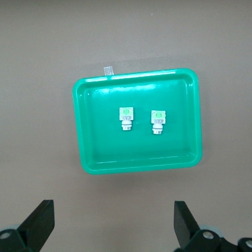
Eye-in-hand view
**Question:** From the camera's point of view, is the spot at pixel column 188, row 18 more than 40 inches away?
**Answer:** Nope.

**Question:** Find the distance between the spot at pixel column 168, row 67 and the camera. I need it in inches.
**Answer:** 21.7

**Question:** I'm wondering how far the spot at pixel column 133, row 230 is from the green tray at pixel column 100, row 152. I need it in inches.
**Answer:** 10.1

